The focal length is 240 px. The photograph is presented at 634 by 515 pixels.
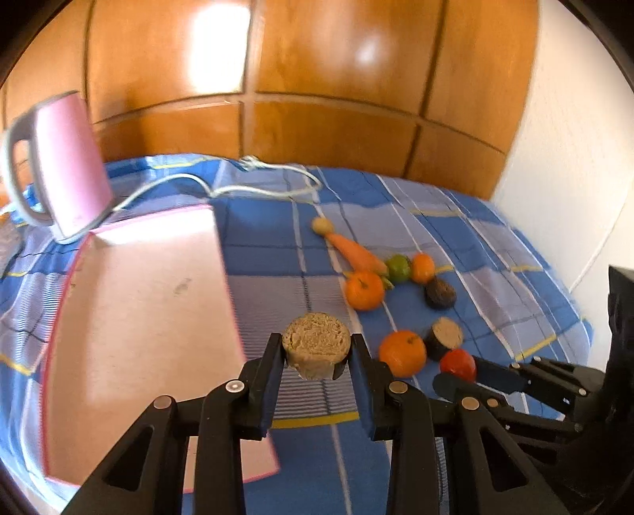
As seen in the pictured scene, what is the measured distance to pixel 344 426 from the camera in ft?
0.492

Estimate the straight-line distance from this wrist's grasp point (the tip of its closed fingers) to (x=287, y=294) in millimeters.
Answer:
112

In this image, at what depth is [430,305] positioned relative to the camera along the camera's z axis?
0.805 feet

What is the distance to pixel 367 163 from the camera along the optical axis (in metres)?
0.511

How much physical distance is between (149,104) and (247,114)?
0.213 m

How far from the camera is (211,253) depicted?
256 millimetres

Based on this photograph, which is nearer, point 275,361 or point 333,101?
point 275,361

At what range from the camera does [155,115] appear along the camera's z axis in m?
0.329

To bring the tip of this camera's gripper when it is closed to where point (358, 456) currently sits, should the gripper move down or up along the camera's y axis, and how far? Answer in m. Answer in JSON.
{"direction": "down", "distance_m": 0.091}

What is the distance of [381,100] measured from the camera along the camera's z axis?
0.404 m

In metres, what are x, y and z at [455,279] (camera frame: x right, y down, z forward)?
(0.187, 0.005, 0.287)

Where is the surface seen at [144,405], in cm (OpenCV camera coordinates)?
(-12.7, 9.7, 13.0)

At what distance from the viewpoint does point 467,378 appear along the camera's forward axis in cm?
12.9

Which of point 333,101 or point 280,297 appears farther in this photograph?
point 333,101

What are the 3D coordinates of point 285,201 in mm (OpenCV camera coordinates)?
(-44, -111, 351)

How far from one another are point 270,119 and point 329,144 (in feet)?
0.448

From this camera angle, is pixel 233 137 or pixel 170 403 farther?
pixel 233 137

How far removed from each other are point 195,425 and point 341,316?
6.93 inches

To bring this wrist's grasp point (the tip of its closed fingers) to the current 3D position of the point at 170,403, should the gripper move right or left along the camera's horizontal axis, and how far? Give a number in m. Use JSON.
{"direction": "left", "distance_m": 0.049}

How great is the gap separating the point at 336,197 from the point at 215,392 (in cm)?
36.4

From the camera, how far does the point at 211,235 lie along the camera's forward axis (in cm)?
27.7

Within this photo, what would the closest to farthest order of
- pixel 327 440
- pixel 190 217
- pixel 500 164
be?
pixel 327 440 → pixel 190 217 → pixel 500 164

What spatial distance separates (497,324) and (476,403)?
0.237 m

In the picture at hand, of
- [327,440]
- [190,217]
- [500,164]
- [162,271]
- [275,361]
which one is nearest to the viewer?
[275,361]

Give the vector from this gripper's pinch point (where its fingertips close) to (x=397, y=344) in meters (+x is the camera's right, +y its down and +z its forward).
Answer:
(0.065, 0.019, 0.047)

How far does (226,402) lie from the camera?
0.068 m

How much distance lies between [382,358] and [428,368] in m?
0.052
